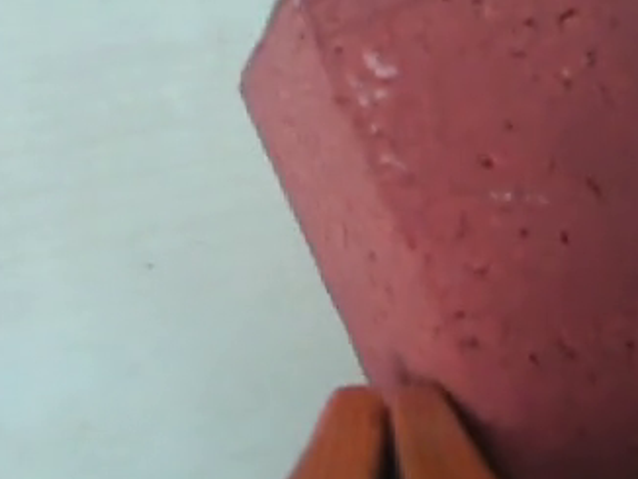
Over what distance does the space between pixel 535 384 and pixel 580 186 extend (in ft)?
0.078

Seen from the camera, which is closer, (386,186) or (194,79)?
(386,186)

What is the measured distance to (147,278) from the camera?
0.216 m

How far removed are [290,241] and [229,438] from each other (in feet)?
0.150

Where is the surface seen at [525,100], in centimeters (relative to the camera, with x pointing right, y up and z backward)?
(2.5, 1.7, -11.3)

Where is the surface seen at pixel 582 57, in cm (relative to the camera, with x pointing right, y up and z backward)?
(3.2, 2.2, -11.3)

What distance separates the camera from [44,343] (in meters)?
0.211

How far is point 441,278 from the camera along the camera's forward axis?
11.1 centimetres

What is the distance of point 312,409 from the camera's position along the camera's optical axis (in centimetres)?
22.0

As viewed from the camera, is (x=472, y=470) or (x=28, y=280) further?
(x=28, y=280)

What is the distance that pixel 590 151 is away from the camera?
0.369 feet

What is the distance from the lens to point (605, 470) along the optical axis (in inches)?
4.31

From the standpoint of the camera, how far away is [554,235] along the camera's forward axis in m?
0.111

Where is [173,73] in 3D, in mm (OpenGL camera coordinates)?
(-33, 38, -220)

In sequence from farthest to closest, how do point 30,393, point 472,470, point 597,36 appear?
point 30,393 > point 597,36 > point 472,470

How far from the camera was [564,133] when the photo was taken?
112 millimetres

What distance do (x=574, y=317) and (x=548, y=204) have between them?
0.014 m

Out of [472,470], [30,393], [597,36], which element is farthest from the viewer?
[30,393]

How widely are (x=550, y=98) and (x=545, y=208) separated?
13mm

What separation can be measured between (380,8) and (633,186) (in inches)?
1.45

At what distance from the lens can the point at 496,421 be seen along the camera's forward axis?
110mm

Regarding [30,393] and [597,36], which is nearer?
[597,36]
